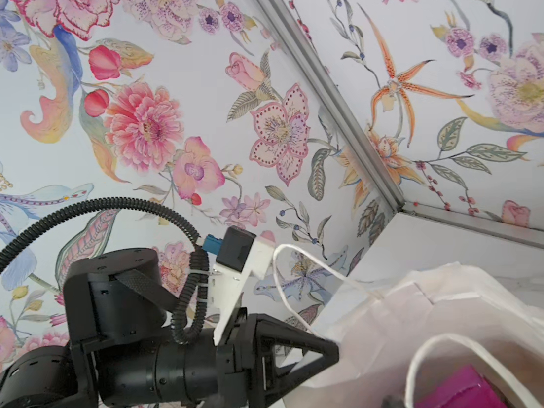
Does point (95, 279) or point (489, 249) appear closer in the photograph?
point (95, 279)

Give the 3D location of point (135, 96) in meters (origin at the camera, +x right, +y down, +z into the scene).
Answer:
(-0.214, -0.158, 0.559)

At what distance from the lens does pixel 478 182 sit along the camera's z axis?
1.808 ft

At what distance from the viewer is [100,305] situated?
261mm

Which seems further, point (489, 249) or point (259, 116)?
point (259, 116)

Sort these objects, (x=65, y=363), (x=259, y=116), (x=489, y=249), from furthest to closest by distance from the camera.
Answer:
(x=259, y=116) → (x=489, y=249) → (x=65, y=363)

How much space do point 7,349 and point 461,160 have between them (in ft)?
2.592

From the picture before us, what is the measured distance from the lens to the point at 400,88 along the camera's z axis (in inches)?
21.35

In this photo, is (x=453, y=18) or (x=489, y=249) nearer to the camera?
(x=453, y=18)

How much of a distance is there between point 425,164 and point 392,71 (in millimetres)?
192

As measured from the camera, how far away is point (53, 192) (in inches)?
21.08

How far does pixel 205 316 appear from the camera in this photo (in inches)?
11.53

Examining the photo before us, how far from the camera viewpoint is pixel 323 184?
0.723 metres

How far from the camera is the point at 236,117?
0.627 metres

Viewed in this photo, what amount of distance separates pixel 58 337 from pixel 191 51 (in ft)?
1.625

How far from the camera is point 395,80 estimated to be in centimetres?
53.5

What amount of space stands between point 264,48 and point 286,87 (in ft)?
0.243

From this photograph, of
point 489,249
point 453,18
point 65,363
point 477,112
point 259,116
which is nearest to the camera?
point 65,363

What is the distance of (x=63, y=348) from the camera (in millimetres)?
301

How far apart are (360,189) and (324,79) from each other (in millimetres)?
245

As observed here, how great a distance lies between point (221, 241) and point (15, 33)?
0.434m

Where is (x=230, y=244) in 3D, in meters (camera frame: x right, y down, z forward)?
(-0.034, 0.033, 0.284)

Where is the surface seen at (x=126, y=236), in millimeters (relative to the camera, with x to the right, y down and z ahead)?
(-245, 54, 585)
